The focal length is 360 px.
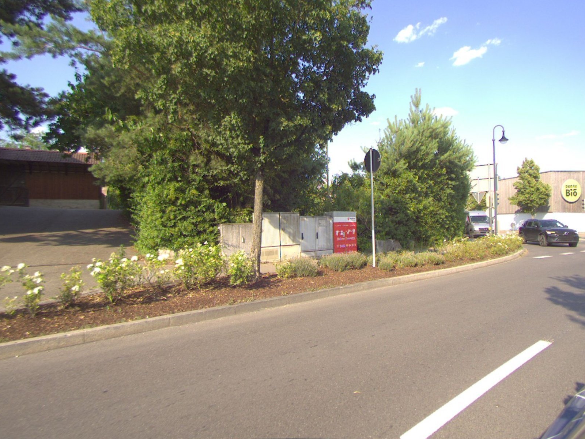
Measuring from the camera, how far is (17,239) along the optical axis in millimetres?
12035

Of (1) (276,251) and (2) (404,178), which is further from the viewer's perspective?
(2) (404,178)

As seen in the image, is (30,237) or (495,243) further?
(495,243)

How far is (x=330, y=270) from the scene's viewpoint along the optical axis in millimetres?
8705

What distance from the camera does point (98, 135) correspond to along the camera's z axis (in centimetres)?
979

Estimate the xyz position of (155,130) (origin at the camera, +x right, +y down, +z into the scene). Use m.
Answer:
(-3.53, -2.22, 9.40)

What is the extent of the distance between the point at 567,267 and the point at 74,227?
1822 centimetres

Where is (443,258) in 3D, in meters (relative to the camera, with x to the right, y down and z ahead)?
(4.36, 1.08, 10.43)

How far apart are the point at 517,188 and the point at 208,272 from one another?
200ft

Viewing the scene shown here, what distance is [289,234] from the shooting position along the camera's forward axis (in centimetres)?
1115

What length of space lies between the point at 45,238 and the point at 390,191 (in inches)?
511

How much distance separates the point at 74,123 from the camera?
15.5 meters

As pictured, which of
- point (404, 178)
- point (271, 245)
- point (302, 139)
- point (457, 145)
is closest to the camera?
point (302, 139)

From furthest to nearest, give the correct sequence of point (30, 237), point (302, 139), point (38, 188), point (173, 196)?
point (38, 188) > point (30, 237) > point (173, 196) > point (302, 139)

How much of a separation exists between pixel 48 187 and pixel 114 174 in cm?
3052

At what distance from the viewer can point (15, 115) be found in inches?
429

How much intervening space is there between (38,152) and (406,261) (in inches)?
1413

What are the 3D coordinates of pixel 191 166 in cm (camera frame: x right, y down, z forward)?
(-263, -132, 941)

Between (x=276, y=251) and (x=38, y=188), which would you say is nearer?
(x=276, y=251)

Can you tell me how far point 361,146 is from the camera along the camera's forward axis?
1650 centimetres

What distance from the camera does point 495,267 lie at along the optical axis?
10.8m

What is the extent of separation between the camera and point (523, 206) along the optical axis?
5456cm

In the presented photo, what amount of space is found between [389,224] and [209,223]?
7.32 m
